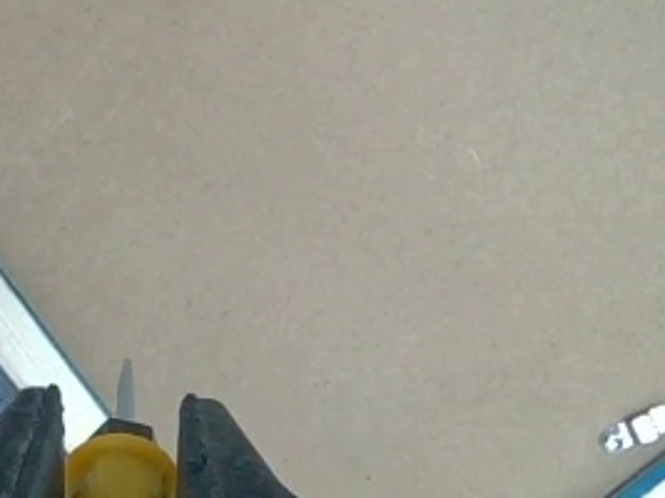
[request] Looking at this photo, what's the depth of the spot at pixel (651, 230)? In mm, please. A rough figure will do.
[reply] Maybe 334 mm.
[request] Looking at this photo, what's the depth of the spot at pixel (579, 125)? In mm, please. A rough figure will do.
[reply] Maybe 328 mm.
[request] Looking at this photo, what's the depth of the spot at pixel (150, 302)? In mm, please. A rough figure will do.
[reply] Maybe 301 mm.
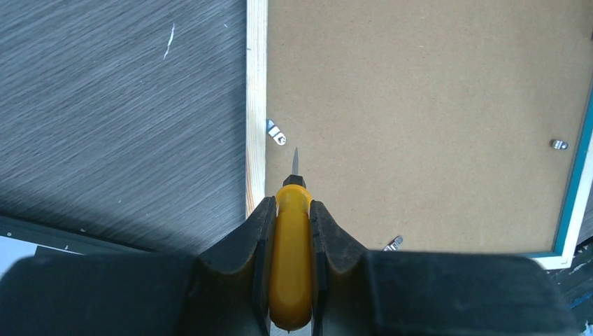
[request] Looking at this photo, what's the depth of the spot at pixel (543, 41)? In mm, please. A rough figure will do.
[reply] Maybe 265 mm.
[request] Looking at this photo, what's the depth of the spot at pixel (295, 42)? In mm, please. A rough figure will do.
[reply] Maybe 229 mm.
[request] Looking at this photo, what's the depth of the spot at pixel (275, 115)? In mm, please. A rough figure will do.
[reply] Maybe 240 mm.
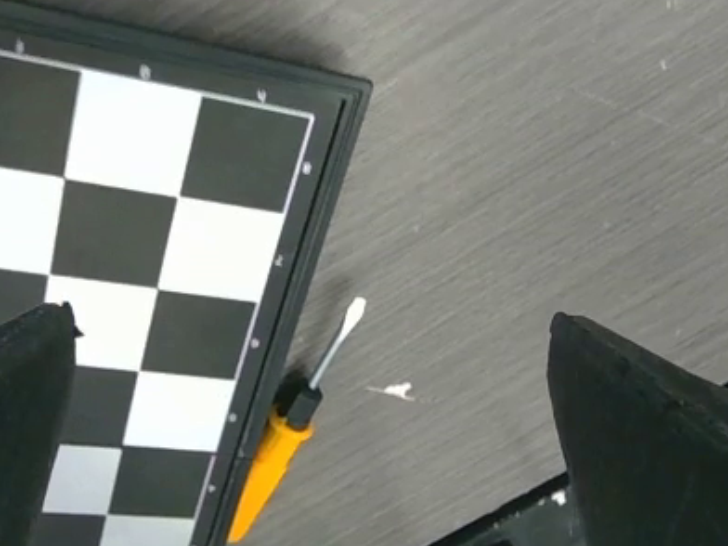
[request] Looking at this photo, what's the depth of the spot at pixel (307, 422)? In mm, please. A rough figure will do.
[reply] Maybe 327 mm.
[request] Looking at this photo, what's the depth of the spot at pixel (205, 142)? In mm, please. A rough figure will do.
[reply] Maybe 247 mm.
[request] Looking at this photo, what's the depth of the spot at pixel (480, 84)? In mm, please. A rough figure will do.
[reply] Maybe 282 mm.
